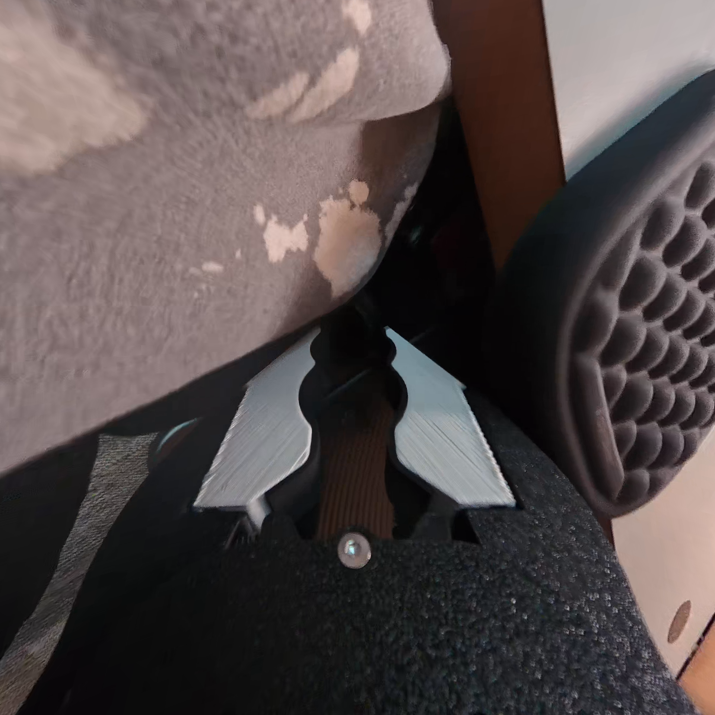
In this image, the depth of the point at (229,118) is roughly 5.4 cm.
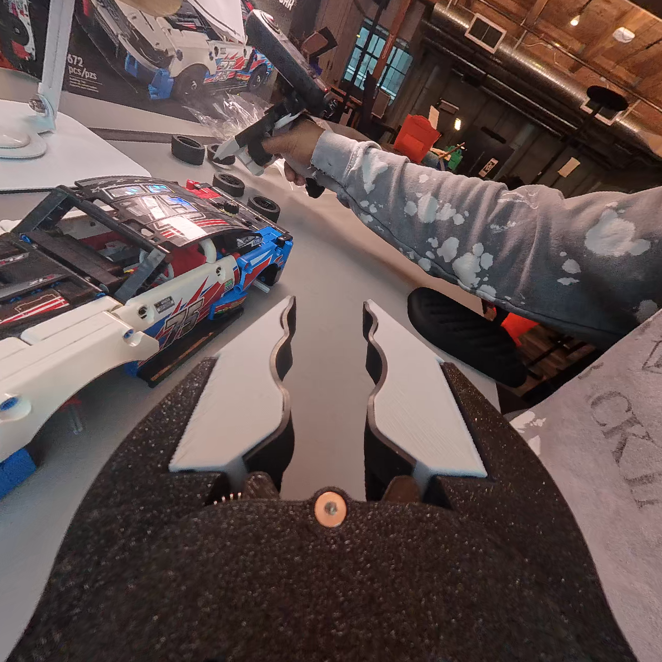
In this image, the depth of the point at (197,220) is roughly 18.6 cm.
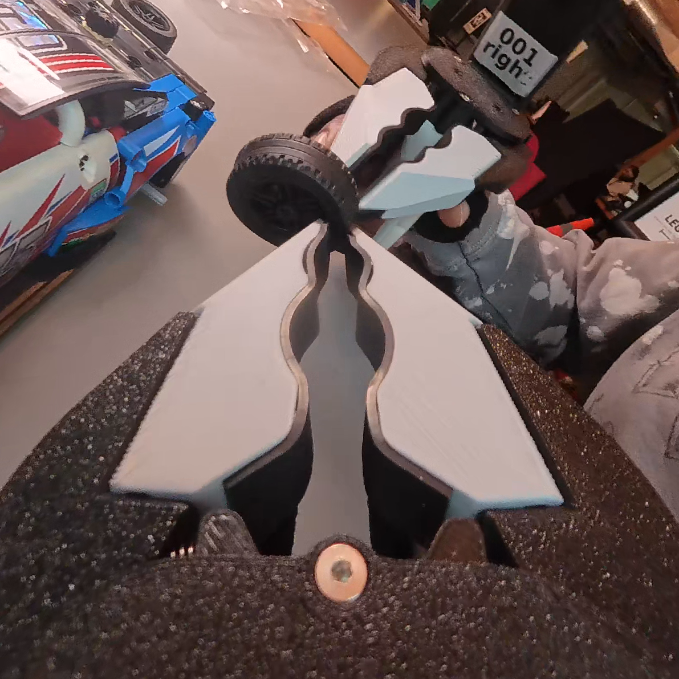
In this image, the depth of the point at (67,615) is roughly 5.3 cm.
